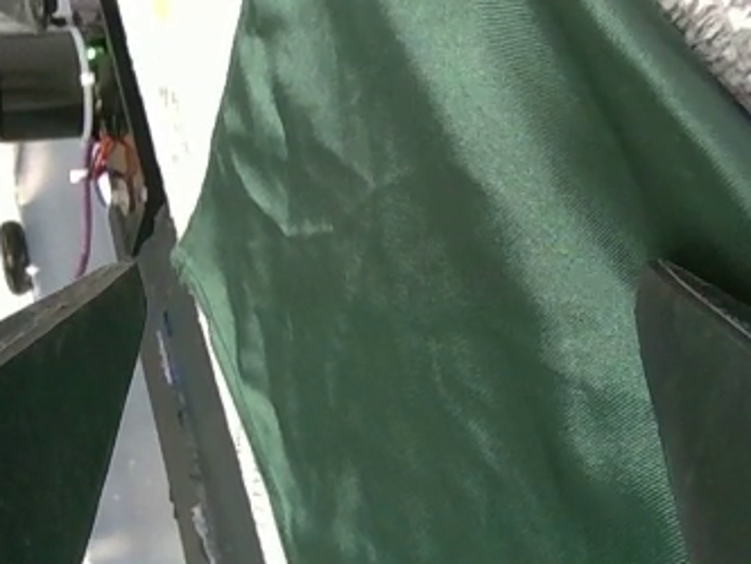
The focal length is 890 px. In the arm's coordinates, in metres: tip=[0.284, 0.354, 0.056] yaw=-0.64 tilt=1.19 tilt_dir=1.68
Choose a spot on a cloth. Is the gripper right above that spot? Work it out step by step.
Cloth: at (469, 130)
Spot straight below the gripper: (561, 257)
Error right in the picture ≈ -0.030 m
Error up in the picture ≈ 0.022 m
Picture right, in the arm's axes = (cos(yaw), sin(yaw)) = (cos(-0.64), sin(-0.64)) = (0.802, -0.597)
Picture up, in the arm's axes = (-sin(yaw), cos(yaw)) = (0.597, 0.802)
Move = error right × picture right + error up × picture up = -0.030 × (0.802, -0.597) + 0.022 × (0.597, 0.802) = (-0.011, 0.036) m
New position = tip + move = (0.284, 0.354) + (-0.011, 0.036) = (0.273, 0.390) m
Length of the move = √((-0.011)² + 0.036²) = 0.038 m
Lined up (within 0.02 m)? 0.038 ≥ 0.02, so no
